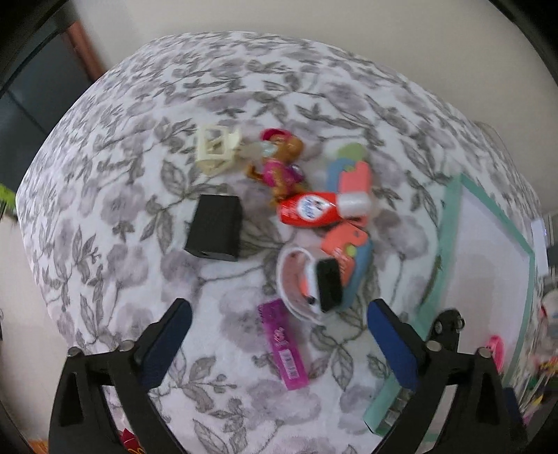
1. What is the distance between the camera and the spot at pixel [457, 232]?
Depth: 186 millimeters.
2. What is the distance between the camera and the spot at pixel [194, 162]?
Depth: 214 millimeters.
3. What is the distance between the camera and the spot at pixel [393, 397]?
Depth: 122 millimeters.
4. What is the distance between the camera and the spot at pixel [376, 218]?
Depth: 194 millimeters.
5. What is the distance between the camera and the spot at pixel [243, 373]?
Depth: 157 millimeters.
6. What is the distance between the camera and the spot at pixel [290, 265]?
Depth: 169 millimeters.
